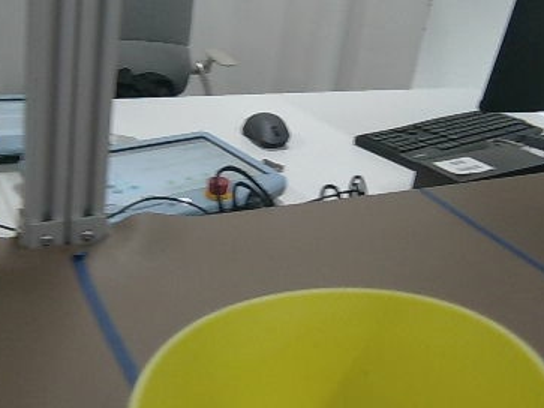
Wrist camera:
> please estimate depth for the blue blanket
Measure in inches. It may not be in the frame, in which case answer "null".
null
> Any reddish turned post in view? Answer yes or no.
No
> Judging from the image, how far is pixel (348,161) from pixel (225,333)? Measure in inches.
39.8 inches
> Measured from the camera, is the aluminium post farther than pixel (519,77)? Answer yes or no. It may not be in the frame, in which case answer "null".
No
